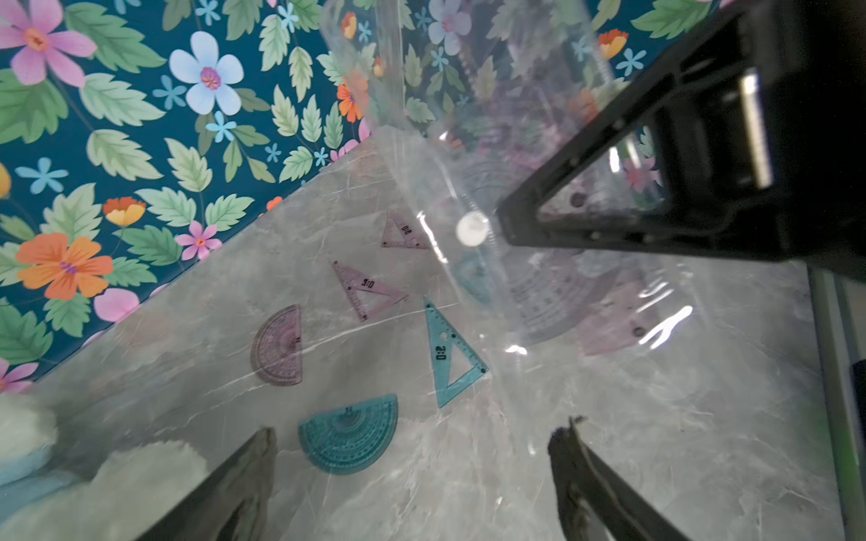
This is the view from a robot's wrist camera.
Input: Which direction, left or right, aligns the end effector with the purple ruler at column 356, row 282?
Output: left
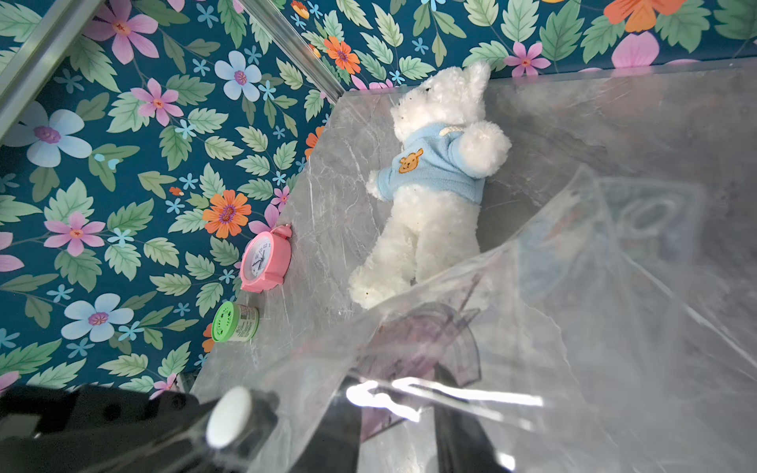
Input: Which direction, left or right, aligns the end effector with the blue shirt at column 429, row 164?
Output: right
